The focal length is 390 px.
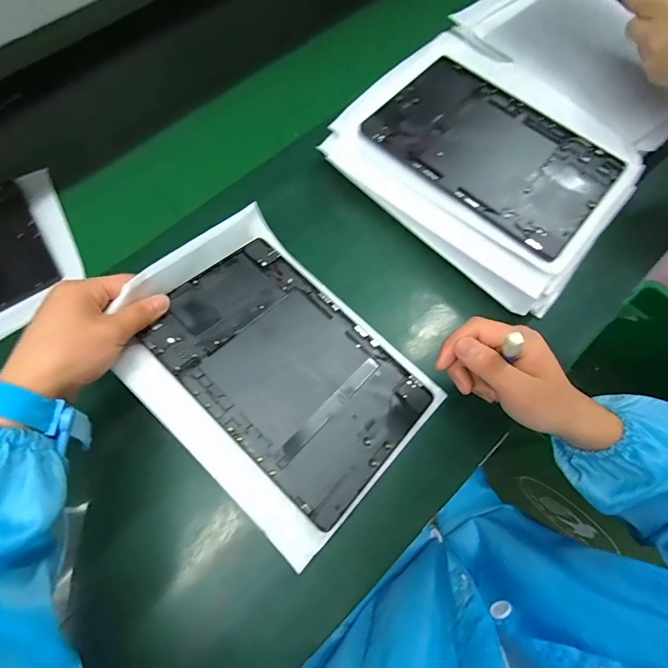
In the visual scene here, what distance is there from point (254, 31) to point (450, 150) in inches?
17.69

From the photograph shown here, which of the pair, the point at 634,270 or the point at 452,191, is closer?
the point at 452,191

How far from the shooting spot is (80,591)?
0.313 m

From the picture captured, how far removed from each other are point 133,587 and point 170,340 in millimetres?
208

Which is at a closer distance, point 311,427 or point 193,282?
point 311,427

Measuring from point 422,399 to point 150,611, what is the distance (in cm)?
28.8

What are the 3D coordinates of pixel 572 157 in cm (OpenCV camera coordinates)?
(24.7, -18.3, 40.1)

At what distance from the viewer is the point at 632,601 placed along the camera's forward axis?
0.915ft

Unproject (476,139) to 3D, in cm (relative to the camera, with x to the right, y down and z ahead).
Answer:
(14.7, -20.1, 40.0)

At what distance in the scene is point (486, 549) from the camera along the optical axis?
0.397 metres

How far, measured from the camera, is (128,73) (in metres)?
0.632

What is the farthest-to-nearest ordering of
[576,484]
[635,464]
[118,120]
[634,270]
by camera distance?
[118,120] > [634,270] > [576,484] > [635,464]

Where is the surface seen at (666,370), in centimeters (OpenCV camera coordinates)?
(54.3, 5.9, 63.2)

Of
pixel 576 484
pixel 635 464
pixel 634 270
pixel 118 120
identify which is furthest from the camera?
pixel 118 120

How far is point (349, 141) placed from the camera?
0.409 m

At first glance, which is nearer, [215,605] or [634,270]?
[215,605]

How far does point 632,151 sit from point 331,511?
46.1cm

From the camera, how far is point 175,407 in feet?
1.010

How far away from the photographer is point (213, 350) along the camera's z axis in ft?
1.097

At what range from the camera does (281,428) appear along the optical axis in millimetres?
318

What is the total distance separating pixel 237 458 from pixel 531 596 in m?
0.273

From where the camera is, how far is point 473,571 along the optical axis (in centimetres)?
39.6

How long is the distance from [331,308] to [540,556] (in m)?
0.292
